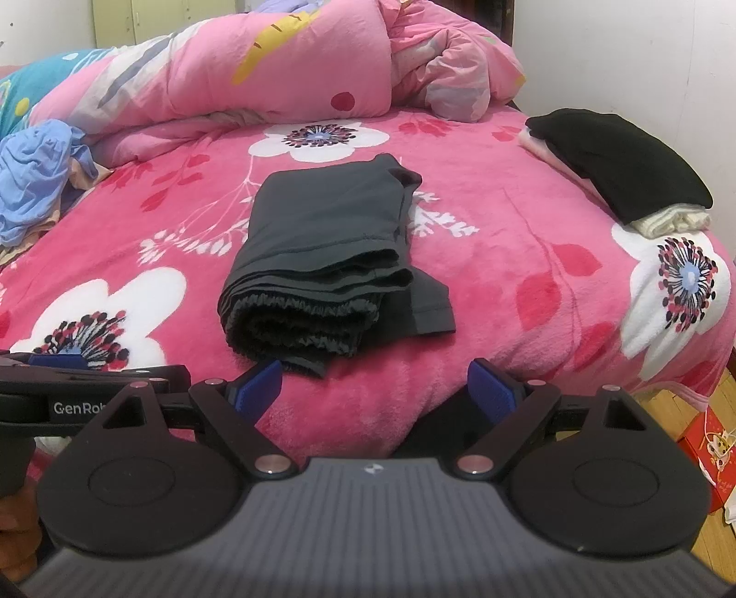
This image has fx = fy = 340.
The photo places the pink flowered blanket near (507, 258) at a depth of 266 mm.
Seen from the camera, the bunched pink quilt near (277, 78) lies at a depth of 528 mm.
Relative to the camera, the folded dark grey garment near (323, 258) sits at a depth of 189 mm.
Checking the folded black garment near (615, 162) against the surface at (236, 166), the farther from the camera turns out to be the surface at (236, 166).
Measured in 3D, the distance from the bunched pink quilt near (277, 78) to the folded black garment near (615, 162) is 568 mm.
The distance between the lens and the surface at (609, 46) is 879 mm.
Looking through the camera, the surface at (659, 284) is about 249 mm away.
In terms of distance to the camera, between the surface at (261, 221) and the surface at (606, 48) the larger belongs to the surface at (606, 48).
